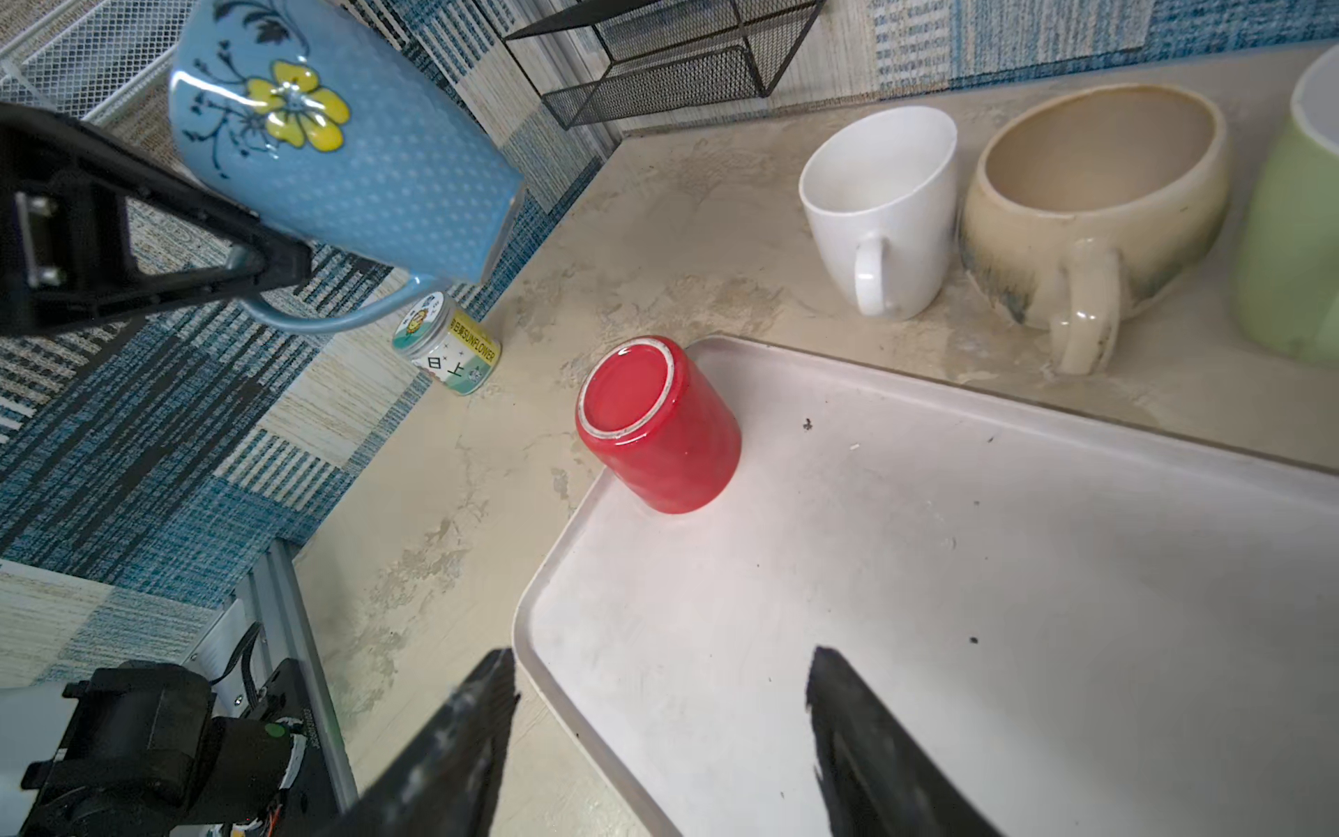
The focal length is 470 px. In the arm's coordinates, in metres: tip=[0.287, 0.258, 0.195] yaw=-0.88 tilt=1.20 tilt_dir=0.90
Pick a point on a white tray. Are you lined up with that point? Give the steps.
White tray: pixel (943, 579)
Spot straight below the gripper: (847, 764)
Offset right in the image: about 0.064 m
Offset up in the image: about 0.069 m
Image right, in the arm's axes = (cos(yaw), sin(yaw)) = (cos(-0.88), sin(-0.88)) = (0.637, -0.771)
Image up, in the arm's axes = (-sin(yaw), cos(yaw)) = (0.771, 0.637)
Move = offset right * image right + offset up * image up = 0.064 * (0.637, -0.771) + 0.069 * (0.771, 0.637) = (0.094, -0.005) m
Goal = tip + move = (0.287, 0.258) + (0.094, -0.005) = (0.381, 0.253) m
Length of the move = sqrt(0.094^2 + (-0.005)^2) = 0.094 m
Lined up (within 0.02 m)? 0.094 >= 0.02, so no
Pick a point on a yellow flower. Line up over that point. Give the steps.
Yellow flower: pixel (293, 113)
Spot straight below the gripper: (847, 764)
Offset right in the image: about -0.098 m
Offset up in the image: about 0.159 m
Image right, in the arm's axes = (cos(yaw), sin(yaw)) = (cos(-0.88), sin(-0.88)) = (0.637, -0.771)
Image up, in the arm's axes = (-sin(yaw), cos(yaw)) = (0.771, 0.637)
Move = offset right * image right + offset up * image up = -0.098 * (0.637, -0.771) + 0.159 * (0.771, 0.637) = (0.060, 0.177) m
Goal = tip + move = (0.287, 0.258) + (0.060, 0.177) = (0.347, 0.435) m
Length of the move = sqrt(0.060^2 + 0.177^2) = 0.187 m
Lined up to begin with (within 0.02 m)? 0.187 >= 0.02, so no
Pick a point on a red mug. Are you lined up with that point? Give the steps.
Red mug: pixel (658, 427)
Spot straight below the gripper: (847, 764)
Offset right in the image: about -0.057 m
Offset up in the image: about 0.147 m
Image right, in the arm's axes = (cos(yaw), sin(yaw)) = (cos(-0.88), sin(-0.88)) = (0.637, -0.771)
Image up, in the arm's axes = (-sin(yaw), cos(yaw)) = (0.771, 0.637)
Move = offset right * image right + offset up * image up = -0.057 * (0.637, -0.771) + 0.147 * (0.771, 0.637) = (0.077, 0.138) m
Goal = tip + move = (0.287, 0.258) + (0.077, 0.138) = (0.364, 0.396) m
Length of the move = sqrt(0.077^2 + 0.138^2) = 0.158 m
Lined up (within 0.02 m)? 0.158 >= 0.02, so no
